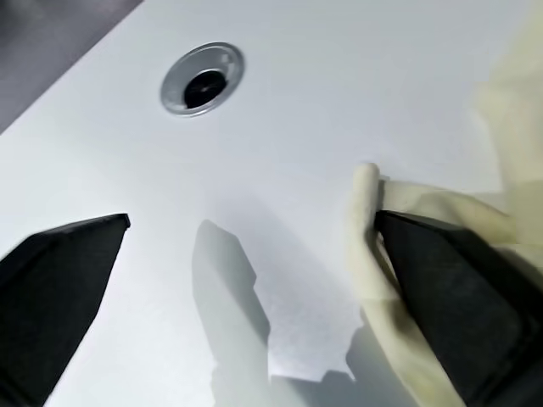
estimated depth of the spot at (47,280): 0.061 metres
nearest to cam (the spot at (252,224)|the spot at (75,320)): the spot at (75,320)
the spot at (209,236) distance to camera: 0.129 metres
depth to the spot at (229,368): 0.101 metres
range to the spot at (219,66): 0.183 metres
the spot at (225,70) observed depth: 0.179 metres
